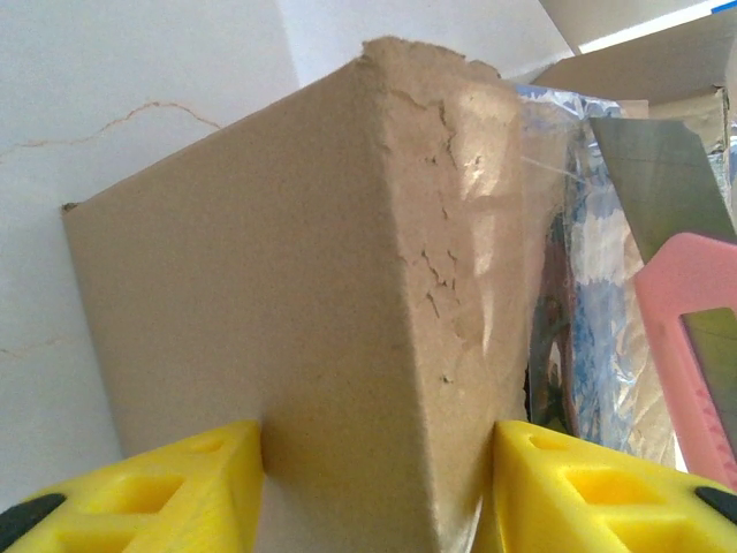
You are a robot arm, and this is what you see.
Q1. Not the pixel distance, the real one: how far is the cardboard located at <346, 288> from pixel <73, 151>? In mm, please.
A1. around 157 mm

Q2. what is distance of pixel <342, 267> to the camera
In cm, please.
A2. around 6.8 cm

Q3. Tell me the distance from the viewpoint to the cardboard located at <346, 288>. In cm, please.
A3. around 6.8 cm

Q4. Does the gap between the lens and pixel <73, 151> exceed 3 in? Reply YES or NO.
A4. YES

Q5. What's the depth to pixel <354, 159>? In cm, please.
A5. around 6.3 cm

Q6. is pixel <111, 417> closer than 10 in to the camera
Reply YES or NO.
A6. YES

